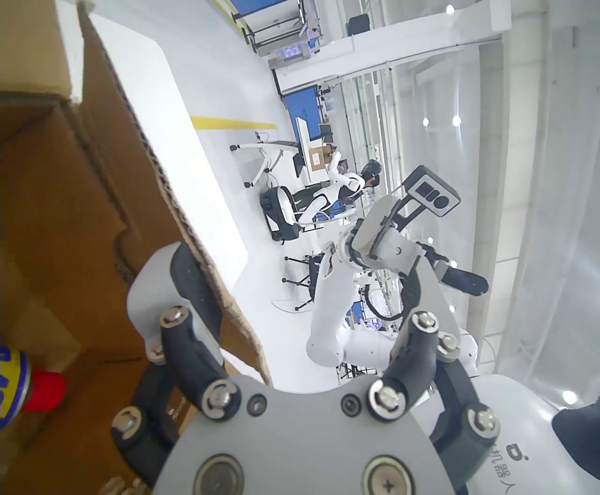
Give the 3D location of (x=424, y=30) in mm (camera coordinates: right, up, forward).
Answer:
(2070, 3801, 3619)

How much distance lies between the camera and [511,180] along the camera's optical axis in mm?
3983

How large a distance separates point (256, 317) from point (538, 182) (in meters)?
5.272

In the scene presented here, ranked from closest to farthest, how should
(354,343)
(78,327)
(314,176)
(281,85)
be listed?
(78,327) → (354,343) → (314,176) → (281,85)

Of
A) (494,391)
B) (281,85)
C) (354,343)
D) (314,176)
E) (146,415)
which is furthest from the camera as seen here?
(281,85)

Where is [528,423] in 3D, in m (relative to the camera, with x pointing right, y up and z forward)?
(0.298, -0.237, 0.262)

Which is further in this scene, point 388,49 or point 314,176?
point 388,49

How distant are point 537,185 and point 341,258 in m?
5.480

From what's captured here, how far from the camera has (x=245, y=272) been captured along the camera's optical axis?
7.064 feet

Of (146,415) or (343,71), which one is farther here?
(343,71)

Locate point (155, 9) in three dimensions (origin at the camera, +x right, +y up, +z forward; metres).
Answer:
(-1.139, 1.797, 1.513)

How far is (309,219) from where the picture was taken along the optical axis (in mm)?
2989

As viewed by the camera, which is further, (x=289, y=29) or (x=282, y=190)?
(x=289, y=29)

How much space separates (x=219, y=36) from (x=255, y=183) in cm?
179.4

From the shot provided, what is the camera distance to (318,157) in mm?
2629

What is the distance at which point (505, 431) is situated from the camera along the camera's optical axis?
260 millimetres

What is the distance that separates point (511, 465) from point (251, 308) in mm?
2074

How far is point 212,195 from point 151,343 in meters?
0.583

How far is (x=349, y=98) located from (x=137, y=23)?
16.728 ft

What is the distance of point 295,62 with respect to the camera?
4343 mm

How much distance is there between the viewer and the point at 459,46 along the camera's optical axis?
11.807 ft

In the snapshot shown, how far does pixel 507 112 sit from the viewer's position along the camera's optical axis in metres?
3.516

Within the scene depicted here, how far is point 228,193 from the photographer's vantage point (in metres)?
2.097
